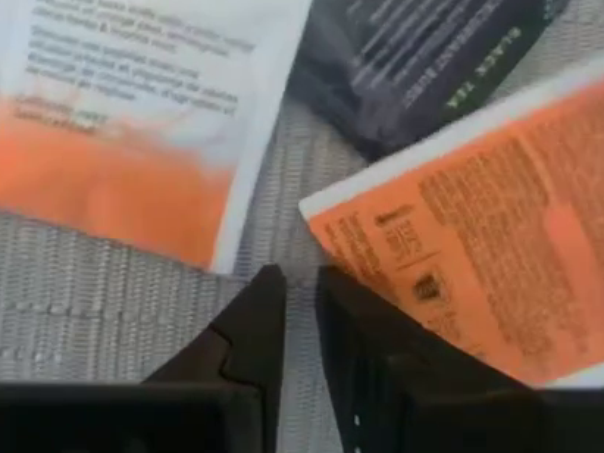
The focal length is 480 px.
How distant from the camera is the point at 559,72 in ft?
0.378

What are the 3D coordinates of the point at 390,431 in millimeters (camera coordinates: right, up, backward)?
(12, -28, -67)

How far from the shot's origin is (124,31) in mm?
100

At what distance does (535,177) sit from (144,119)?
8.7 cm

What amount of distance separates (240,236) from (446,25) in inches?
2.63

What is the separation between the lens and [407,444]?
62 millimetres

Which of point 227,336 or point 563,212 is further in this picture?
point 563,212

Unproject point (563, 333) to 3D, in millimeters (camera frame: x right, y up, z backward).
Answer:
(58, -24, -114)

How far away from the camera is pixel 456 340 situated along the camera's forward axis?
0.365 feet

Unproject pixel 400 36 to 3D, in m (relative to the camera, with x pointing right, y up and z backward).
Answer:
(0.022, 0.043, -0.111)

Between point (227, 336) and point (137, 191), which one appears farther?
point (137, 191)

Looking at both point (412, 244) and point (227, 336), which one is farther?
point (412, 244)

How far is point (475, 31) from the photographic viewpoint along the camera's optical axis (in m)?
0.113

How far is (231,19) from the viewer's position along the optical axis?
104mm

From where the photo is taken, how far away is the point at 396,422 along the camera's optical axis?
66mm

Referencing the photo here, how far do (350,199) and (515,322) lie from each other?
46 millimetres

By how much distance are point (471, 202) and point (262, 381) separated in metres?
0.067

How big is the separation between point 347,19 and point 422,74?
21mm

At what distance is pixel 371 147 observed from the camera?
110 millimetres

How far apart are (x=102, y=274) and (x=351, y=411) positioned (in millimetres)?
60

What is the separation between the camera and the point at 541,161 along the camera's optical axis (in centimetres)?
11.1
